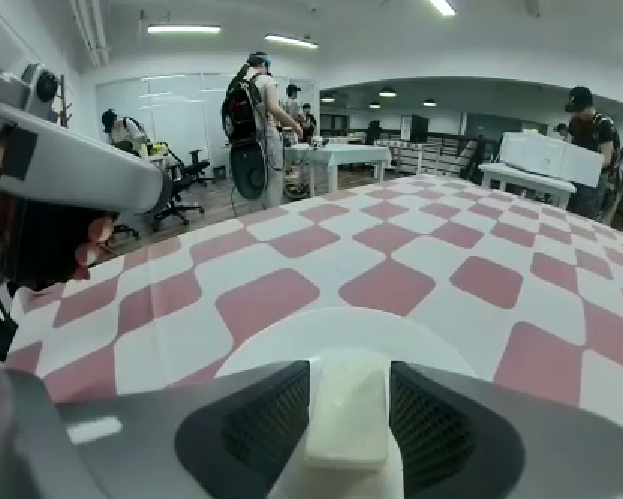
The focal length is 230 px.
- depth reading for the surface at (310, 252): 0.27 metres
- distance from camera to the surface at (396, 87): 4.81 metres
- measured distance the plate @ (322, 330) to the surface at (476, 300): 0.14 metres
